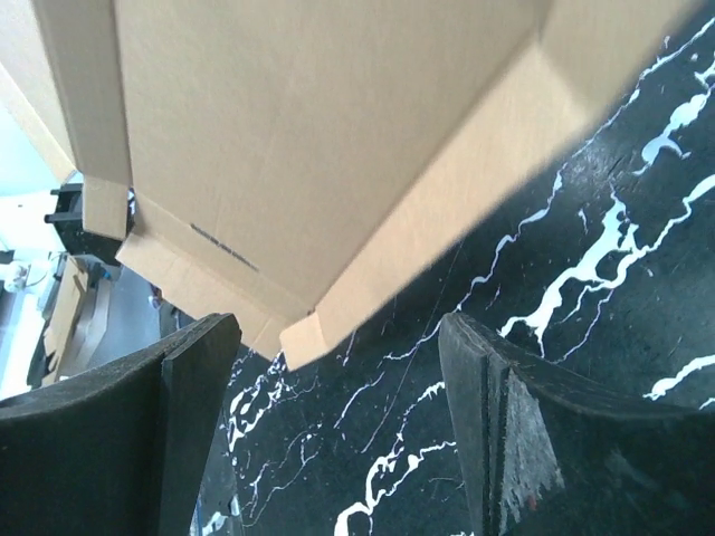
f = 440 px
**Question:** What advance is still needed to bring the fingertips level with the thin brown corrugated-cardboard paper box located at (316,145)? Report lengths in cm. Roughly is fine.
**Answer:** 5 cm

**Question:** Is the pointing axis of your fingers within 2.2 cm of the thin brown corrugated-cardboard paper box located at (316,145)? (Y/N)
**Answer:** N

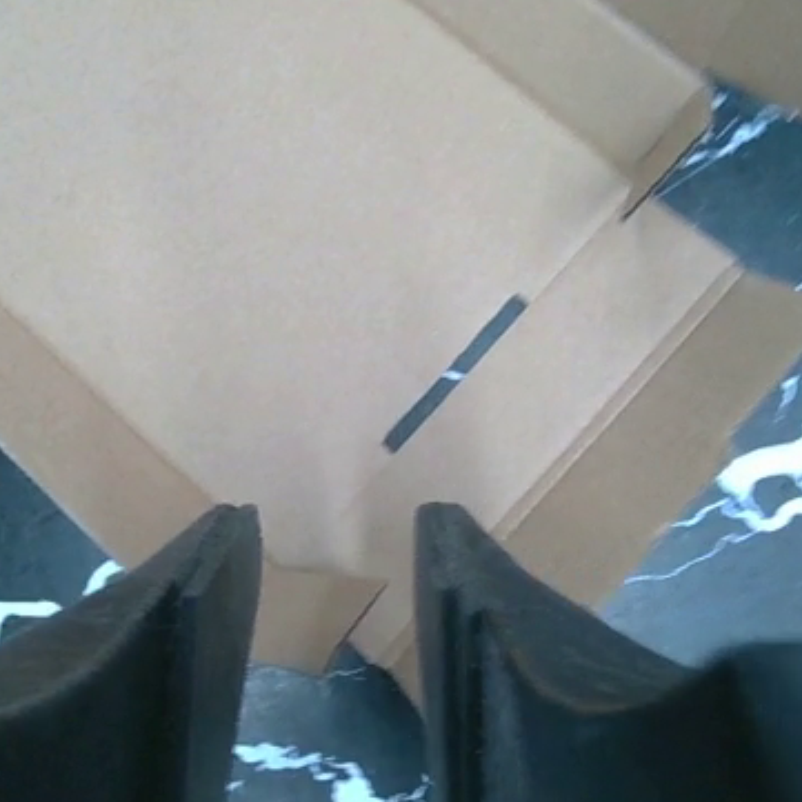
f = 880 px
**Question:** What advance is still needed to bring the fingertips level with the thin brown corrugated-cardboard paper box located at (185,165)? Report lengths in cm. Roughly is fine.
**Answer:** 12 cm

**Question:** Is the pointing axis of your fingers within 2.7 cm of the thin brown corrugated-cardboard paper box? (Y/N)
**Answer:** N

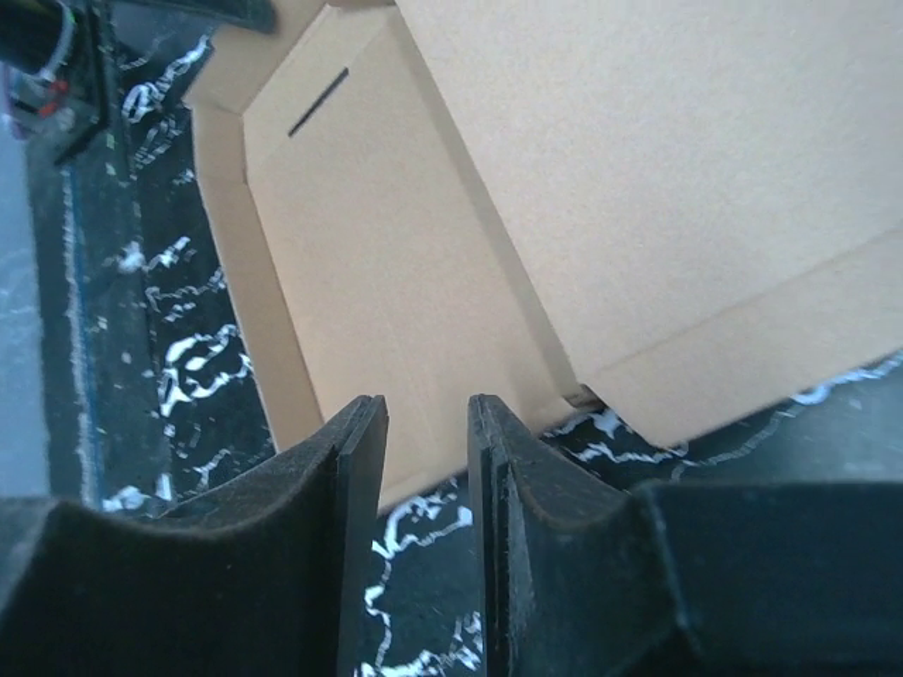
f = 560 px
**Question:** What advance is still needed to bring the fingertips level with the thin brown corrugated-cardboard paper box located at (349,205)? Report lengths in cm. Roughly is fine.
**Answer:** 15 cm

